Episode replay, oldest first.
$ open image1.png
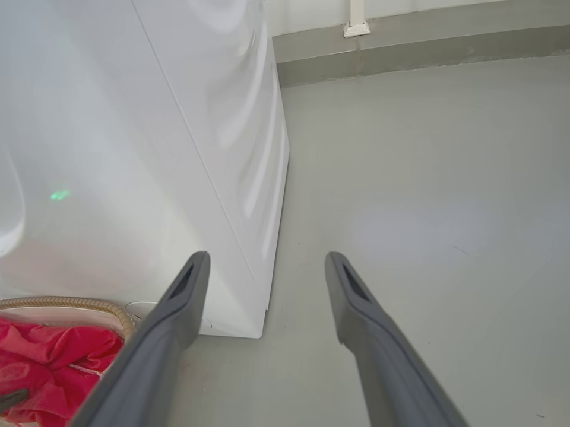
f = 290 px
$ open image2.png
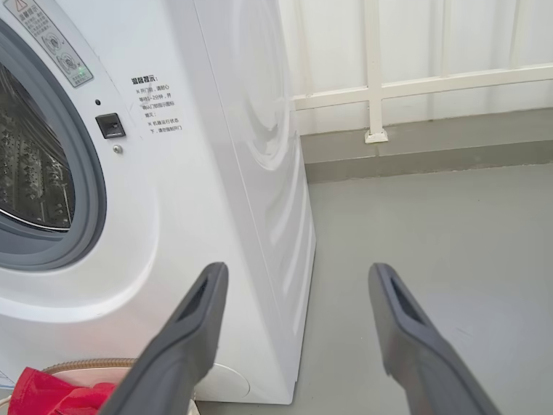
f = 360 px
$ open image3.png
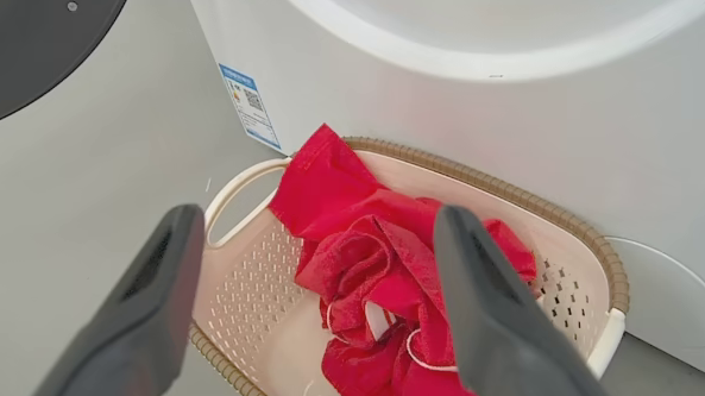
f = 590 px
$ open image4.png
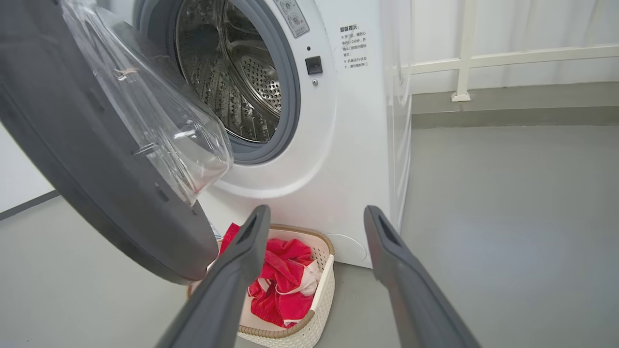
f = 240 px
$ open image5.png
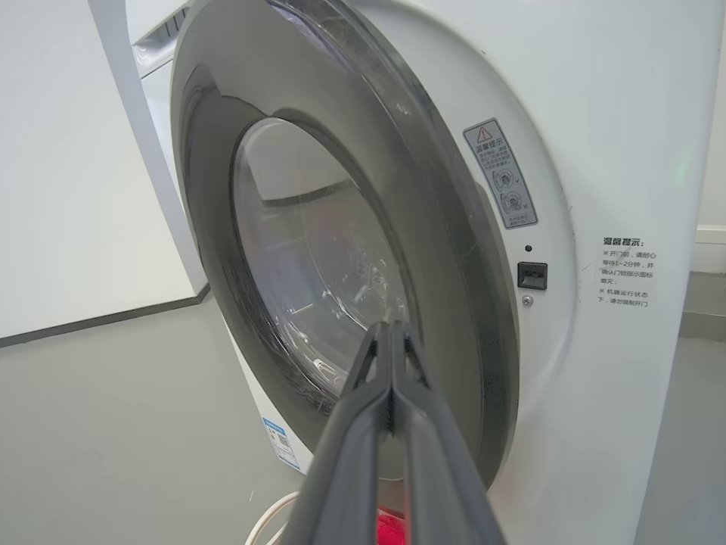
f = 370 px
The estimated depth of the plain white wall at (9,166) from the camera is 170.5 cm.
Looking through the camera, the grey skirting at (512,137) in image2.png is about 110.6 cm away.
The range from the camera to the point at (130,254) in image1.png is 24.9 cm.
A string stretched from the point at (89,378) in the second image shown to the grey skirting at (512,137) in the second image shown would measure 127.5 cm.
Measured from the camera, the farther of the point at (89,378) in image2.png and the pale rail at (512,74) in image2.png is the pale rail at (512,74) in image2.png.
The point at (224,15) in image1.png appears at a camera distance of 30.1 cm.
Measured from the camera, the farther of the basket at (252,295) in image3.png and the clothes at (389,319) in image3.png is the basket.
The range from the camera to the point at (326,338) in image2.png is 67.6 cm.
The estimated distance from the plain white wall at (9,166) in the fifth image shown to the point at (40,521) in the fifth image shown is 164.8 cm.
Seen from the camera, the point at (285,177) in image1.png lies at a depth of 64.4 cm.
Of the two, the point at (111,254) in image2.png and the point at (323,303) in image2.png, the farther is the point at (323,303) in image2.png.
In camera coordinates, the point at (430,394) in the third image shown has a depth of 44.4 cm.
